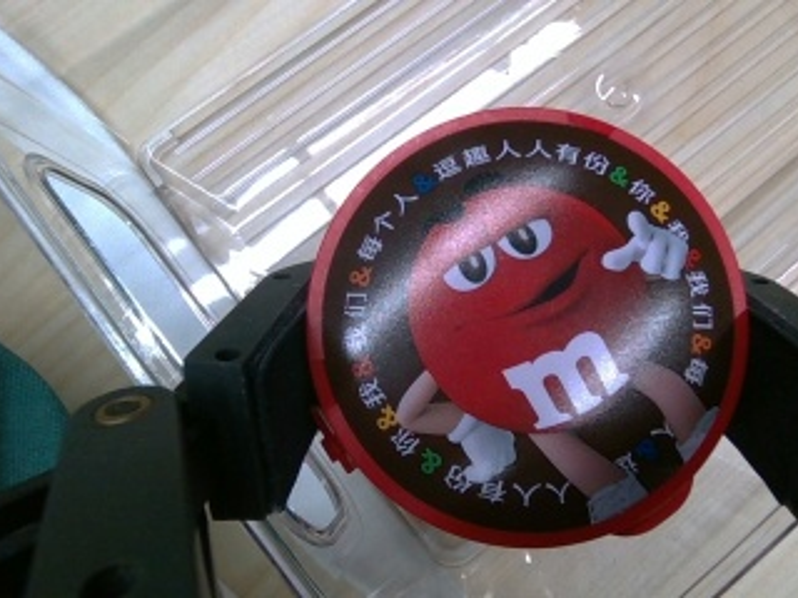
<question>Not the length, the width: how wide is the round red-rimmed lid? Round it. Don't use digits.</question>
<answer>Seven centimetres</answer>
